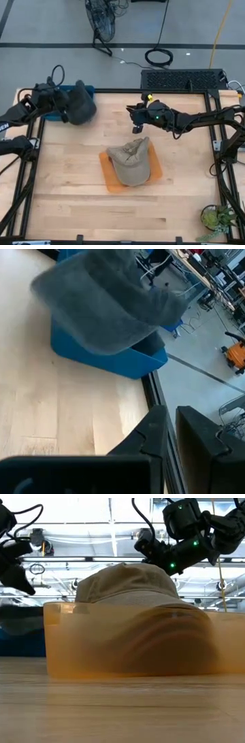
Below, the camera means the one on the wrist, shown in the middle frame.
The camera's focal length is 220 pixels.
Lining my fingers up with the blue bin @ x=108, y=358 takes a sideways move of 74 mm left.
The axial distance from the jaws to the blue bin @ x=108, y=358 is 225 mm.
